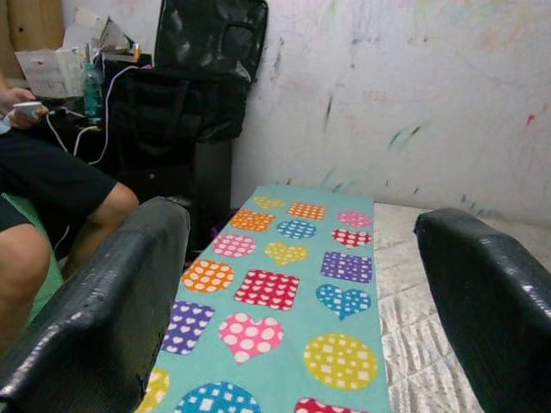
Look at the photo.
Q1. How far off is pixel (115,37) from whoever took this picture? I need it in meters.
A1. Close to 1.360 m.

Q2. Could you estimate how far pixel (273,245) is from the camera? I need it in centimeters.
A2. 96.6 cm.

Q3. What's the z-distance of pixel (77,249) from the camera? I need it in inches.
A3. I'd estimate 40.0 in.

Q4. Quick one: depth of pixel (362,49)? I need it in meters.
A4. Its depth is about 1.251 m.

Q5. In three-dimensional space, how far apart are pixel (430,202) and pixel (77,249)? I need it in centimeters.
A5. About 123.3 cm.

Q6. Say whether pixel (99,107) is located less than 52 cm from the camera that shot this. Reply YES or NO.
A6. NO

